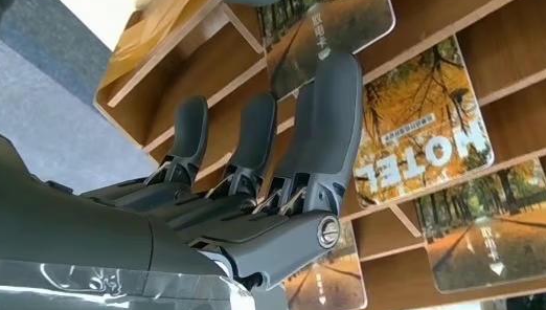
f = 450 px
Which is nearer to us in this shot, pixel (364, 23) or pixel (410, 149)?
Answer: Pixel (364, 23).
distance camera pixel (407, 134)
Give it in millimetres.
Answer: 138 mm.
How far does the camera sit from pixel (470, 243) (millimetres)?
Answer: 151 mm.
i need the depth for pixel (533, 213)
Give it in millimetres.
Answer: 136 mm.
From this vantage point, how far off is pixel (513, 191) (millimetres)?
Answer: 142 mm.
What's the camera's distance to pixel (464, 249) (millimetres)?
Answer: 152 mm.
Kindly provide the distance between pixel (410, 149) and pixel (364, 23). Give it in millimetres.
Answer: 44 mm.
